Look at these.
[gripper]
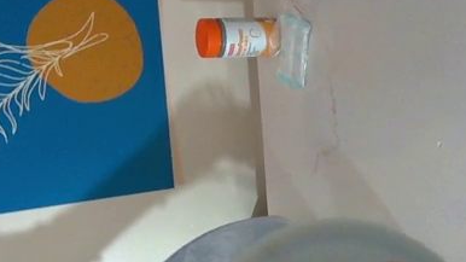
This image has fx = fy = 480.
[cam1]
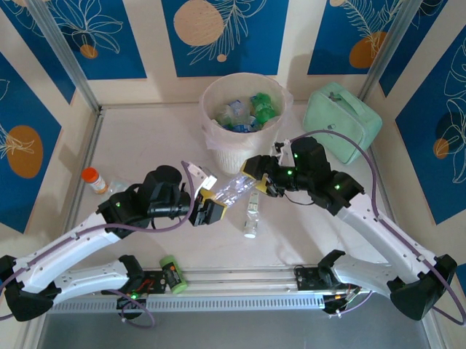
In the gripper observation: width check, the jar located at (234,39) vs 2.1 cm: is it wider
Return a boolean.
true

